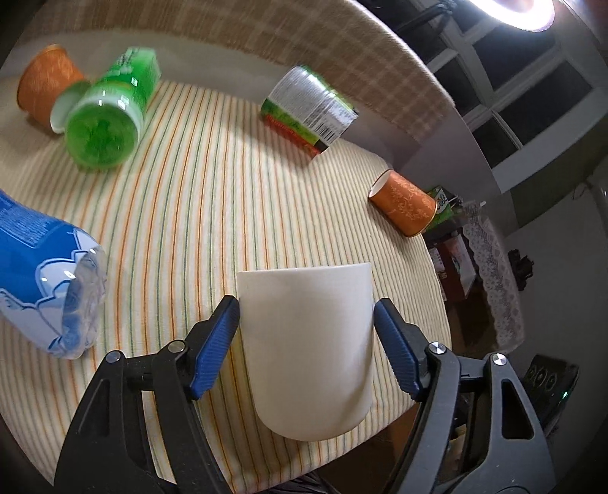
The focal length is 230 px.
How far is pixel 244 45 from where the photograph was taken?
203mm

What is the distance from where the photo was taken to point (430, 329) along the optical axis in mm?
281

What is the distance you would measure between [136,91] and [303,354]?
0.663 feet

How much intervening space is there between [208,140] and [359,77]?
243 millimetres

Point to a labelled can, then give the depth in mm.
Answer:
(310, 108), 227 mm

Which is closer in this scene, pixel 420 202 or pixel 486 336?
pixel 420 202

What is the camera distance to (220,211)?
0.590ft

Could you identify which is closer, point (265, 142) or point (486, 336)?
point (265, 142)

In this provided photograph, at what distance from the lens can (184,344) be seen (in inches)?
2.86

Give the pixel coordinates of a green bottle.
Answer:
(110, 114)

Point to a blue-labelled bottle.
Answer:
(42, 281)

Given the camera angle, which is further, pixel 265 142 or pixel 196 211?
pixel 265 142

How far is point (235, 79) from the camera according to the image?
246 millimetres

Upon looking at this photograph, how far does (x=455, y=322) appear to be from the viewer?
917mm

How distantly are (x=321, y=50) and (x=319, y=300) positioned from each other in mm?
307

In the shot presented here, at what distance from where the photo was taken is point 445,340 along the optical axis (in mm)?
291

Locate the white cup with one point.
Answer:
(306, 342)

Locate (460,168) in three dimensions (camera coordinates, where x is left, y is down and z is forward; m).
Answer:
(-0.482, -0.223, 0.582)

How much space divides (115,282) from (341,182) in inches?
10.80

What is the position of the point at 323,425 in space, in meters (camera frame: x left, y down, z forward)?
(-0.009, 0.087, 0.085)

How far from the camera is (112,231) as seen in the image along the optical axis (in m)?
0.120
